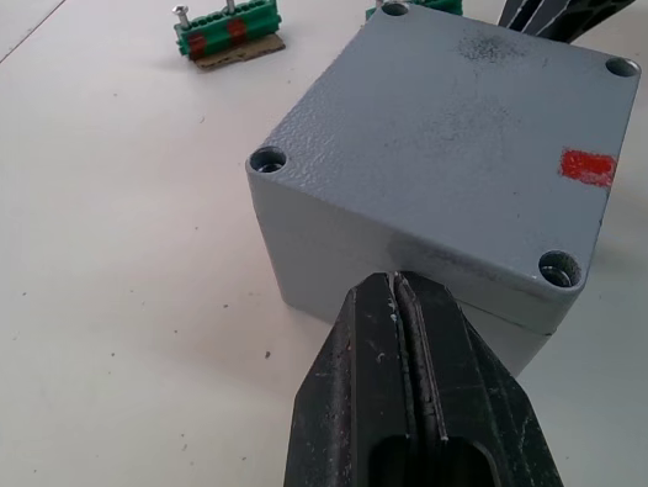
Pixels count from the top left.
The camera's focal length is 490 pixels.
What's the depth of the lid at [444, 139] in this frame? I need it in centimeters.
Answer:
10.4 cm
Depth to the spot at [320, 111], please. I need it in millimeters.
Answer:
110 mm
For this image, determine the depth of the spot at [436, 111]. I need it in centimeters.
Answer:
10.9 cm
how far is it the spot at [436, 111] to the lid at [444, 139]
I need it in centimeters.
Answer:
0.9 cm
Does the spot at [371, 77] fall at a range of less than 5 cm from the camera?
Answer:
No
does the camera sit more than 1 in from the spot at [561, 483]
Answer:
Yes
